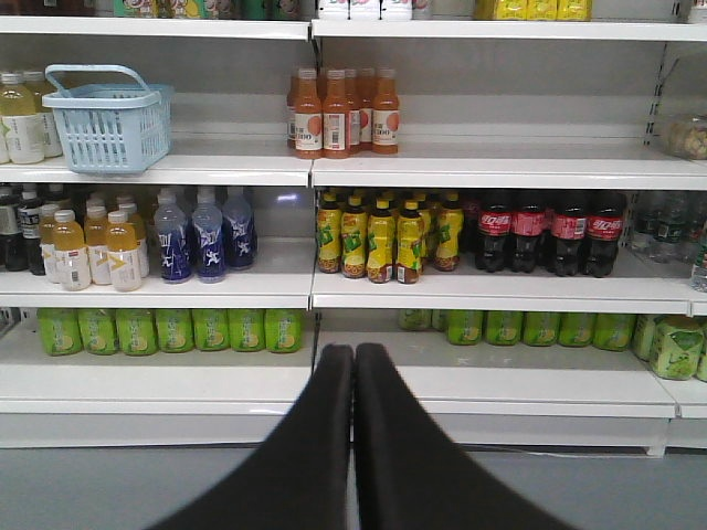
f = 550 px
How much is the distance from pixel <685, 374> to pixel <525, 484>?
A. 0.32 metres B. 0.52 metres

B

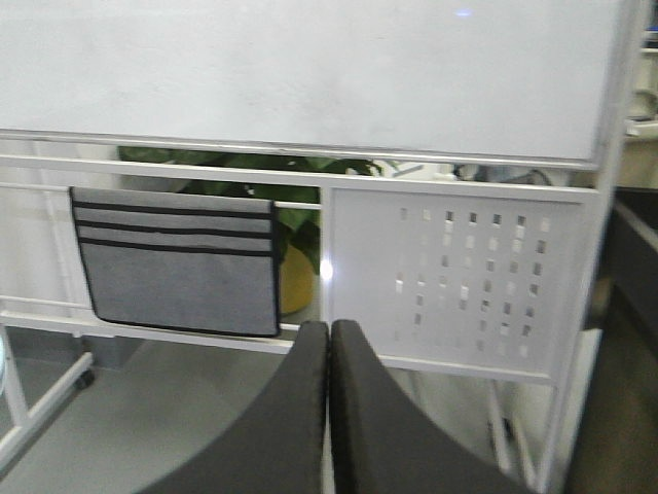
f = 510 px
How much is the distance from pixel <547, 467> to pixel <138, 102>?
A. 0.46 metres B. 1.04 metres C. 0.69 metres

B

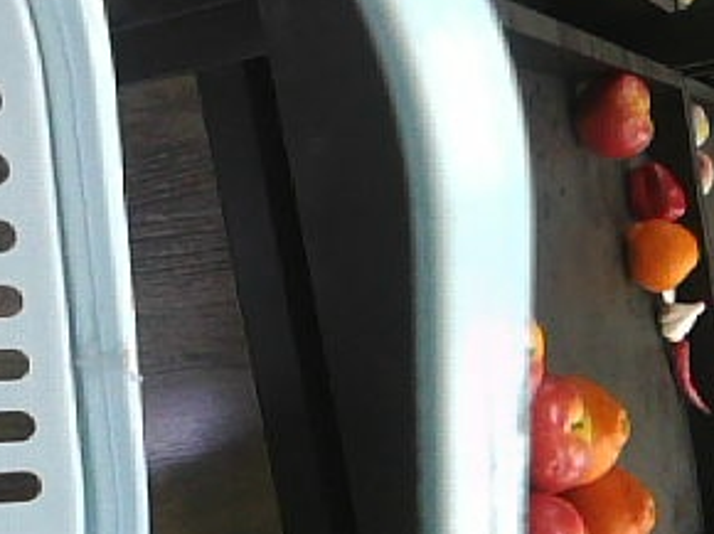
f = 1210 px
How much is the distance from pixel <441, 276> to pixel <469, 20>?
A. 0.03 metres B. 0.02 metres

B

